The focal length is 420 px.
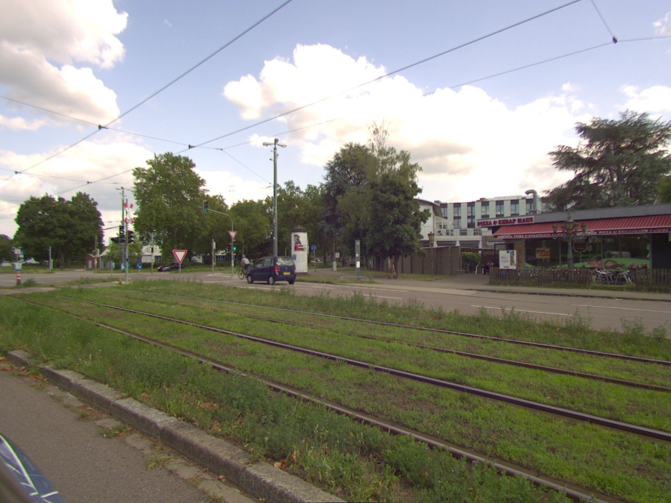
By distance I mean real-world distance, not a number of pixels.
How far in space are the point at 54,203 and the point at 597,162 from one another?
262ft

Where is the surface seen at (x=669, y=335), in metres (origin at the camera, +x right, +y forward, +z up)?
(5.63, 6.89, -1.38)

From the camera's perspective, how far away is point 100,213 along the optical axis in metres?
74.8

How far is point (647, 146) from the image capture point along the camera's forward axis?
151 ft

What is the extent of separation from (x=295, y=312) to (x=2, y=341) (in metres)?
6.41

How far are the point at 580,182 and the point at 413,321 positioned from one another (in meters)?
47.9

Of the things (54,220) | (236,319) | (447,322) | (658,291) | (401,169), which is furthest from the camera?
(54,220)

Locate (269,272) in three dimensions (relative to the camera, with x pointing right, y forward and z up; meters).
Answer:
(-3.88, 24.58, -1.17)

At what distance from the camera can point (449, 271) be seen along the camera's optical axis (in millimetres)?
33757

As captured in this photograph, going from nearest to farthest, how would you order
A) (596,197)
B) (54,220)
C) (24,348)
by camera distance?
(24,348)
(596,197)
(54,220)

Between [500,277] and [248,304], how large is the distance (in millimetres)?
15655

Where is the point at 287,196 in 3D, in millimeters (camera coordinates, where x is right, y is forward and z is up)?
(-6946, 61796, 7911)

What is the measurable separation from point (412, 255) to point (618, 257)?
43.6 feet

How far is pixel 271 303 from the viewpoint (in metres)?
13.7

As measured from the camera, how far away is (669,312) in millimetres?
11729

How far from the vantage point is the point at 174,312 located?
11994 millimetres

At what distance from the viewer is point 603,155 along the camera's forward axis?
4677cm

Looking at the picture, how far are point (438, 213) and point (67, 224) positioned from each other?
59966mm

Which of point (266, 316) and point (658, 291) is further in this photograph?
point (658, 291)

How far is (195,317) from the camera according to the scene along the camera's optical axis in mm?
10494

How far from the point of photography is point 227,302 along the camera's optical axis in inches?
587

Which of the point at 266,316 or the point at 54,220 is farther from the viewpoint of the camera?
the point at 54,220

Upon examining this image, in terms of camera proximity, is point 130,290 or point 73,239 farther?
point 73,239
